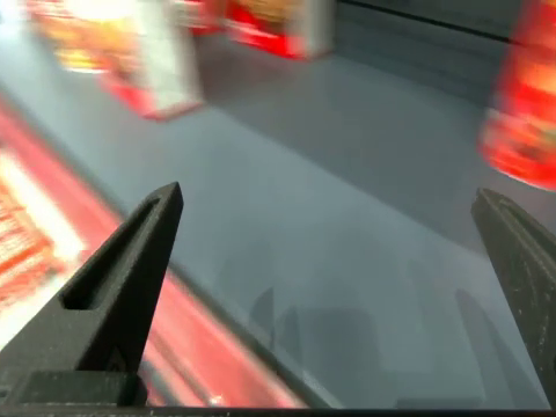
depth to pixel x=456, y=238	20.6 cm
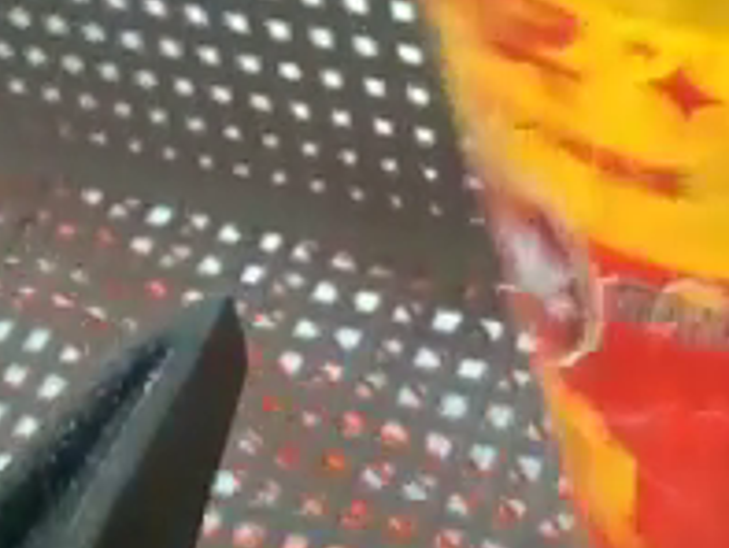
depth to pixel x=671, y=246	8.0 cm
